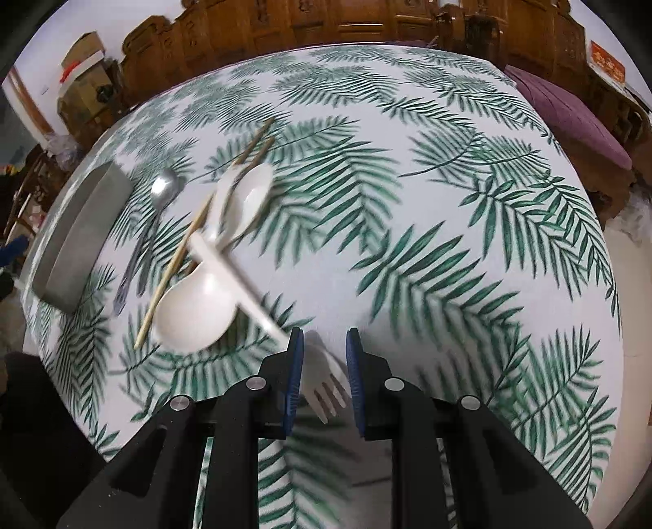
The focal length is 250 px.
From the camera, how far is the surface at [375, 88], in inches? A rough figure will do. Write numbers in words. Ten inches
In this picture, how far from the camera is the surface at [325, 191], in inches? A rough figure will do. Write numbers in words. Seven inches
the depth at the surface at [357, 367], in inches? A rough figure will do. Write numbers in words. Four inches
